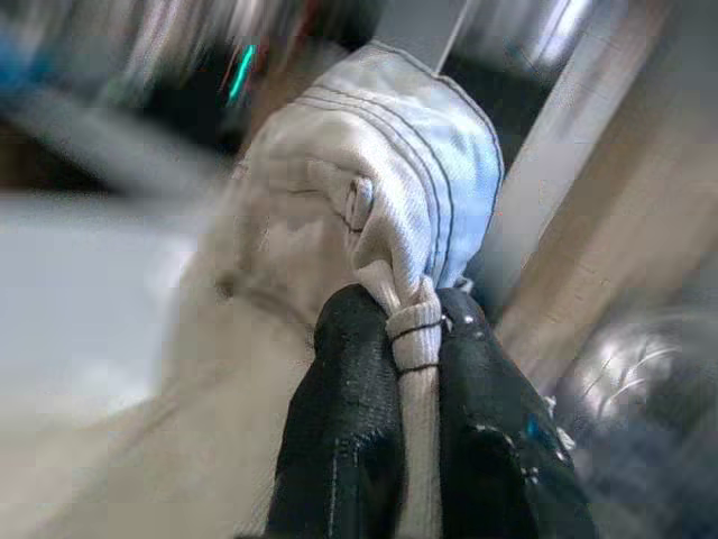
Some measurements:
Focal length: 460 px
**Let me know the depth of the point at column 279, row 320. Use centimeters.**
Approximately 12.5 centimeters.

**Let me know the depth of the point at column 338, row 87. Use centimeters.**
Approximately 12.3 centimeters.

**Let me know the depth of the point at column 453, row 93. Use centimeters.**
Approximately 13.6 centimeters.

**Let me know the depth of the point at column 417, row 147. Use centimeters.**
Approximately 10.5 centimeters.

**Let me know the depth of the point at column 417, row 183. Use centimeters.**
Approximately 9.9 centimeters.

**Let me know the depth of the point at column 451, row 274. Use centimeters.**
Approximately 9.9 centimeters.

